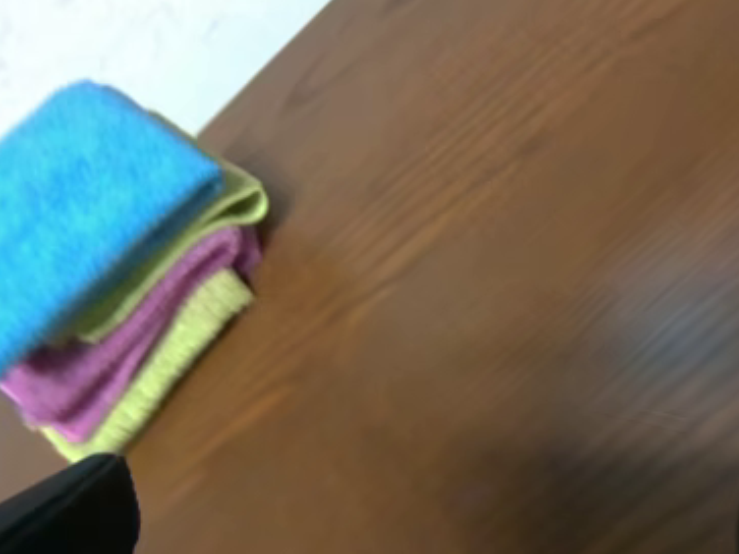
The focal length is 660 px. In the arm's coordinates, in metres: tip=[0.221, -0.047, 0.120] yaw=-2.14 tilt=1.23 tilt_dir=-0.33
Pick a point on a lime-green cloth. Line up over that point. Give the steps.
Lime-green cloth: at (192, 328)
Where the gripper would land: below the image
Gap right in the image ≈ -0.239 m
Gap up in the image ≈ 0.176 m
Image right, in the arm's axes = (cos(yaw), sin(yaw)) = (cos(-2.14), sin(-2.14)) = (-0.539, -0.842)
Image up, in the arm's axes = (-sin(yaw), cos(yaw)) = (0.842, -0.539)
Move = gap right × image right + gap up × image up = -0.239 × (-0.539, -0.842) + 0.176 × (0.842, -0.539) = (0.277, 0.106) m
Target = tip + move = (0.221, -0.047) + (0.277, 0.106) = (0.498, 0.059) m
Length of the move = √(0.277² + 0.106²) = 0.297 m
Lined up already (within 0.02 m)? 0.297 ≥ 0.02, so no
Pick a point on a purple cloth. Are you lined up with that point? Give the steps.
Purple cloth: at (123, 367)
Where the gripper would land: below the image
Gap right in the image ≈ -0.269 m
Gap up in the image ≈ 0.151 m
Image right, in the arm's axes = (cos(yaw), sin(yaw)) = (cos(-2.14), sin(-2.14)) = (-0.539, -0.842)
Image up, in the arm's axes = (-sin(yaw), cos(yaw)) = (0.842, -0.539)
Move = gap right × image right + gap up × image up = -0.269 × (-0.539, -0.842) + 0.151 × (0.842, -0.539) = (0.272, 0.145) m
Target = tip + move = (0.221, -0.047) + (0.272, 0.145) = (0.493, 0.098) m
Length of the move = √(0.272² + 0.145²) = 0.308 m
Lined up (within 0.02 m)? 0.308 ≥ 0.02, so no
